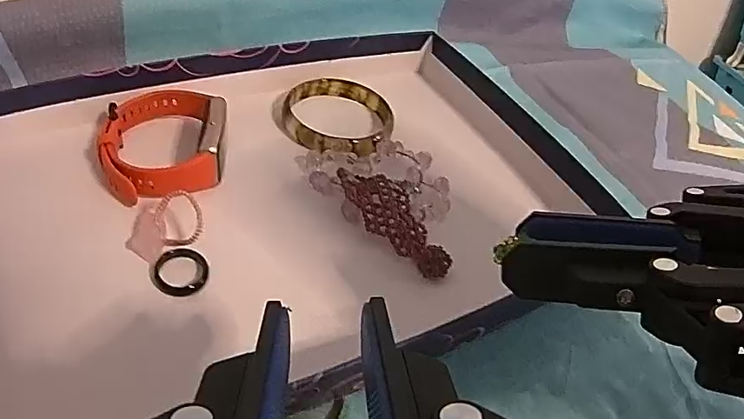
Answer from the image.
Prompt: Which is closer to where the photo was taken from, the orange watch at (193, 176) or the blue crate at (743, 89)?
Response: the orange watch

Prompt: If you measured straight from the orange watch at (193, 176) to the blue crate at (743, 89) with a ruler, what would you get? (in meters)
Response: 0.915 meters

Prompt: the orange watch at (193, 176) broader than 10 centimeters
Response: no

